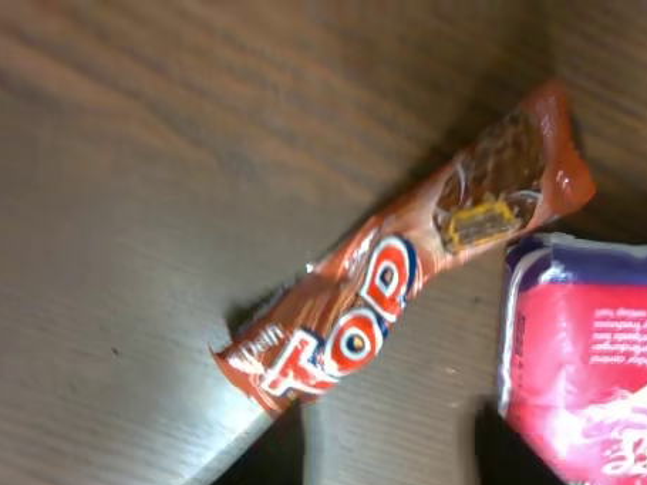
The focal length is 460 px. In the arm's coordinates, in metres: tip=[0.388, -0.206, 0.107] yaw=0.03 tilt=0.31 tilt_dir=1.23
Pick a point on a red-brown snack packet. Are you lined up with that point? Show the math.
Red-brown snack packet: pixel (515, 182)
Where the gripper would land: (359, 305)
Offset right in the picture ≈ 0.057 m
Offset up in the picture ≈ 0.048 m
Picture right, in the arm's axes = (cos(yaw), sin(yaw)) = (cos(0.03), sin(0.03)) = (1.000, 0.030)
Picture up, in the arm's axes = (-sin(yaw), cos(yaw)) = (-0.030, 1.000)
Move = offset right × picture right + offset up × picture up = 0.057 × (1.000, 0.030) + 0.048 × (-0.030, 1.000) = (0.056, 0.050) m
New position = tip + move = (0.388, -0.206) + (0.056, 0.050) = (0.444, -0.156) m
Distance to move = √(0.056² + 0.050²) = 0.075 m
Lined up (within 0.02 m)? 0.075 ≥ 0.02, so no
